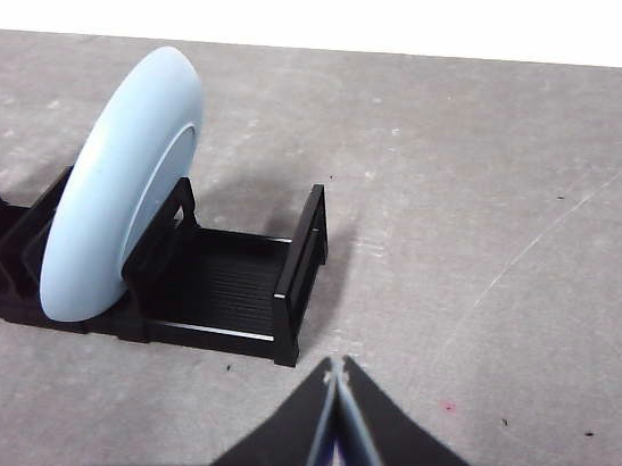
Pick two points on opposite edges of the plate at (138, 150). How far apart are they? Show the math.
True size ≈ 18.2 cm
Edge pixels: (51, 318), (187, 60)
Apparent size = √((187 − 51)² + (318 − 60)²) = 292 px
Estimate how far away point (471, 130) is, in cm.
58.2
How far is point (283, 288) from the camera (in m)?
0.326
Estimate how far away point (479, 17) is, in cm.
67.3
